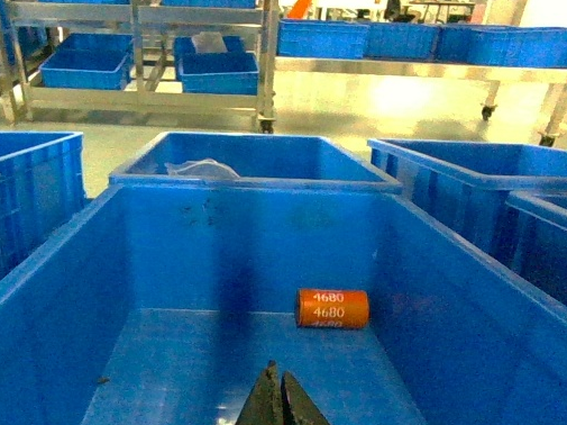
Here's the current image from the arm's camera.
Operator: How wide is the object located at (332, 308) from the gripper's point of view? Reply in plain English.
Robot: I'd estimate 1.7 inches.
Operator: Depth estimate for the object located at (332, 308), please. Reply in plain English.
Robot: Looks like 20.4 inches.
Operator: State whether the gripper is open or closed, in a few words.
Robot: Closed, or nearly so.
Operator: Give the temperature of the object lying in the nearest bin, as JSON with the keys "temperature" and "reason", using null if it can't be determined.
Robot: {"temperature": null, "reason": "The photo doesn't show how warm or cold the object is."}
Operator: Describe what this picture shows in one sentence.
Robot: A blue plastic bin holds a single orange cylinder marked 4680, with more blue bins around it and on a shelf behind, and dark gripper tips at the bottom edge.
Operator: Tell me the actual length of the object located at (332, 308). Reply in plain English.
Robot: 3.3 inches end to end.
